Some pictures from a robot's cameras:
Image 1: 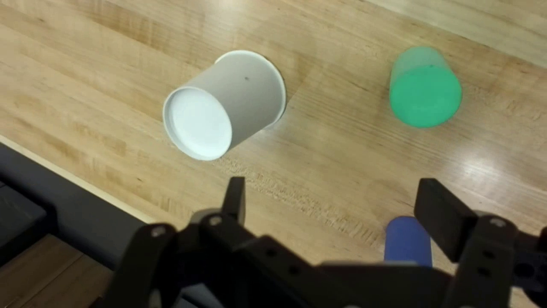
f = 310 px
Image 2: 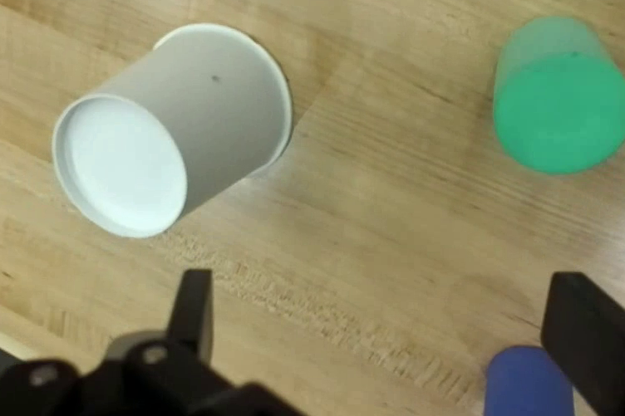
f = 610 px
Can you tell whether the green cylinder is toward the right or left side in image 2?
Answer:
Right.
